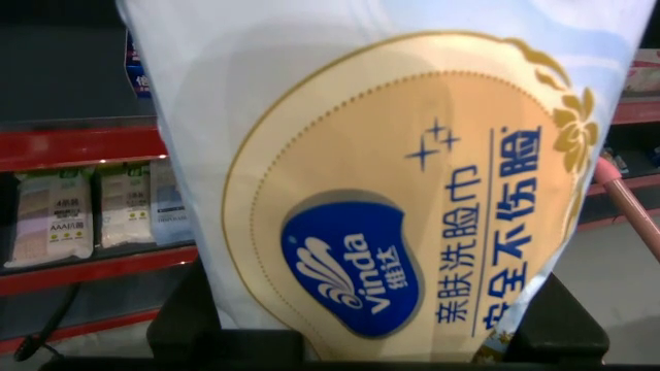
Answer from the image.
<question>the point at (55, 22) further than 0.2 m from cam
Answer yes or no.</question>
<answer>Yes.</answer>
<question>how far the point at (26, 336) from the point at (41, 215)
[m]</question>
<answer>0.476 m.</answer>
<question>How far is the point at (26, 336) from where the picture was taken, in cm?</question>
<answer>86.9 cm.</answer>
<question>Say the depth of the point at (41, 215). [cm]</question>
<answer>63.4 cm.</answer>
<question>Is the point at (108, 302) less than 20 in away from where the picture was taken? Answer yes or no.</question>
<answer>No.</answer>
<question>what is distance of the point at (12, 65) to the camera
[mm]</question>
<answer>343 mm.</answer>
